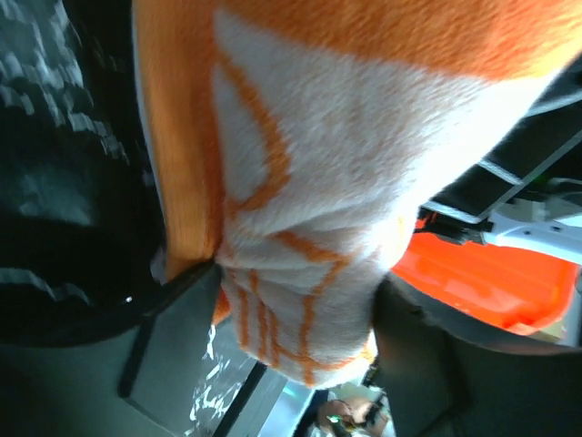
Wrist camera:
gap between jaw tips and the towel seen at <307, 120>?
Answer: 8.8 centimetres
